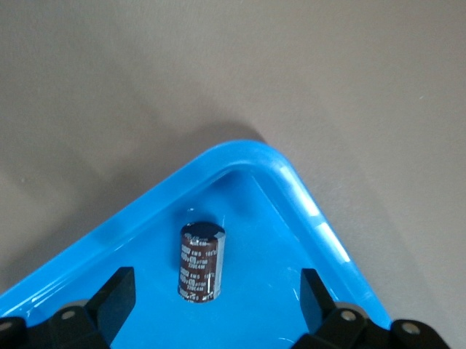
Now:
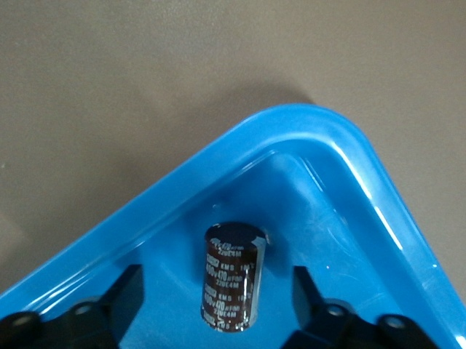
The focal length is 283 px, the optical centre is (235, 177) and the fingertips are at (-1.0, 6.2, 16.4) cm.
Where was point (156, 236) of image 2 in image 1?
[143, 233]
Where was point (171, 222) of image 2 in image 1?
[155, 222]
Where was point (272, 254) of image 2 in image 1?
[231, 245]
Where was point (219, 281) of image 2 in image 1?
[190, 264]
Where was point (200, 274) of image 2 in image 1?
[177, 261]
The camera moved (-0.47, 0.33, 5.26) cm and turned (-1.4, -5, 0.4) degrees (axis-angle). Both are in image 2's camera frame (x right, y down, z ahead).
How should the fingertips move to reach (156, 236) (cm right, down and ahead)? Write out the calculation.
Match in image 1: (143, 233)
Lens distortion: small
Corrected for the turn = (143, 233) rotated by (1.4, 5, -0.4) degrees = (170, 225)
Parallax in x = 170 − 156 = 14 px
Pixels from centre = 170 − 235 = -65 px
Depth = (focal length × move right − pixels from centre × move ahead) / parallax = (283 × (-0.47) − (-65) × 5.26) / 14 = (-133.01 − (-341.9)) / 14 = 208.89 / 14 = 14.9 cm
Right of the camera = (x − centre x) × depth / focal length = (156 − 235) × 14.9 / 283 = -4.2 cm
Down from the camera = (y − centre y) × depth / focal length = (236 − 177) × 14.9 / 283 = 3.1 cm
From the fingertips = (right, down, depth) − fingertips = (-4.2, 3.1, 14.9) − (-1.0, 6.2, 16.4) = (-3.2, -3.1, -1.5) cm
Would closing now pinch that exact spot? no
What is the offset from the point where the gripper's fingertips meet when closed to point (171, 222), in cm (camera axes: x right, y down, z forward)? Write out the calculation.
Match in image 1: (155, 222)
Lens distortion: small, but the point shifts too little to triangulate reliably
Depth ≈ 14.9 cm
Right of the camera = (x − centre x) × depth / focal length = (171 − 235) × 14.9 / 283 = -3.4 cm
Down from the camera = (y − centre y) × depth / focal length = (222 − 177) × 14.9 / 283 = 2.4 cm
From the fingertips = (right, down, depth) − fingertips = (-3.4, 2.4, 14.9) − (-1.0, 6.2, 16.4) = (-2.4, -3.8, -1.5) cm
Would closing now pinch that exact spot? no
